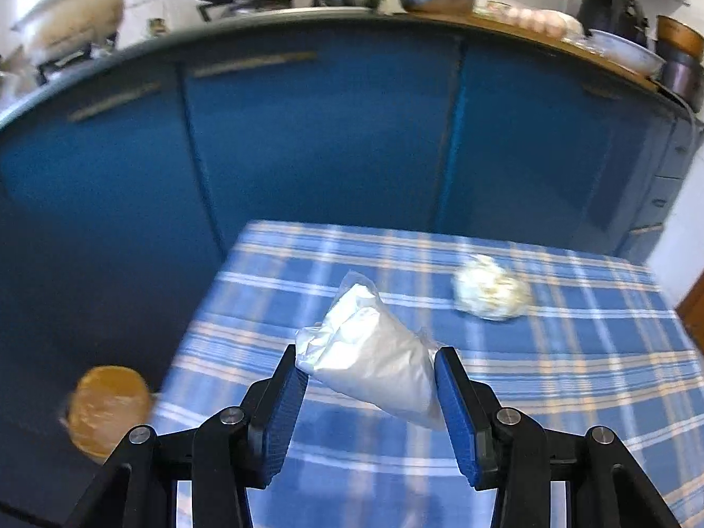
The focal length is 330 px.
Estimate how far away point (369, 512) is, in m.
0.17
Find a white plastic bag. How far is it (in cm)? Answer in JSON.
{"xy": [375, 361], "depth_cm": 10.2}
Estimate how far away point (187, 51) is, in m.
0.28
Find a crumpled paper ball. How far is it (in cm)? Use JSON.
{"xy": [489, 288], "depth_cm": 26.4}
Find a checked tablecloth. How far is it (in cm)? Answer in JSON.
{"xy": [565, 383], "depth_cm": 23.9}
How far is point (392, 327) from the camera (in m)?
0.11
